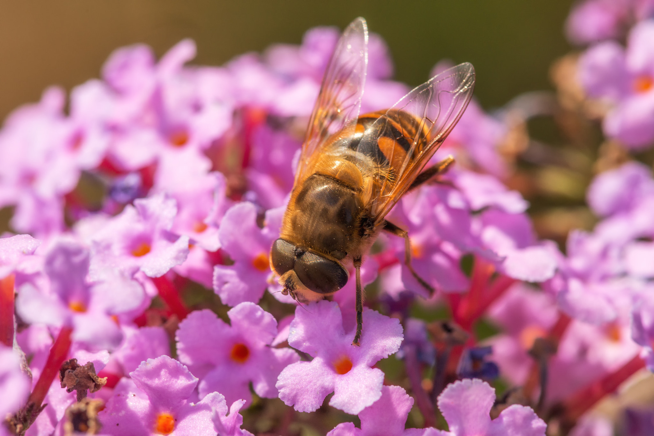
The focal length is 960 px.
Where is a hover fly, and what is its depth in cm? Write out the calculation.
Position in the image: (359, 172)
Edges: (299, 300), (458, 65)
Size in pixels = √((458 − 299)² + (300 − 65)²) = 284 px
Physical size ≈ 1.3 cm
Distance = focal length × physical size ÷ size in pixels = 960 × 1.3 ÷ 284 = 4.4 cm
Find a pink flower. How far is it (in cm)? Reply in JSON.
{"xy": [336, 359], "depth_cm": 4.2}
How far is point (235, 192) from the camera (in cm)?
5.3
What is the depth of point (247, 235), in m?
0.046
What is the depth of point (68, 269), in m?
0.039
